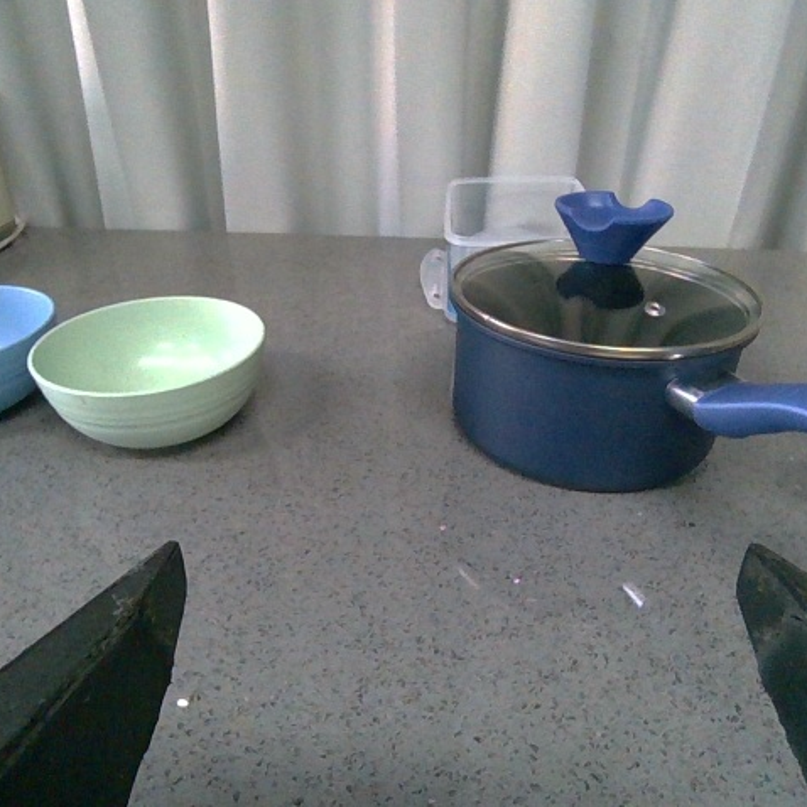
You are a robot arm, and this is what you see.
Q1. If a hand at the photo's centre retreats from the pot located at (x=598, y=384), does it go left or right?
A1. Left.

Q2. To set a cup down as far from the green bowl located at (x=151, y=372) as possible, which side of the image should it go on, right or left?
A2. Right.

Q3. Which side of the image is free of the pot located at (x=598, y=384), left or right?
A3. Left.

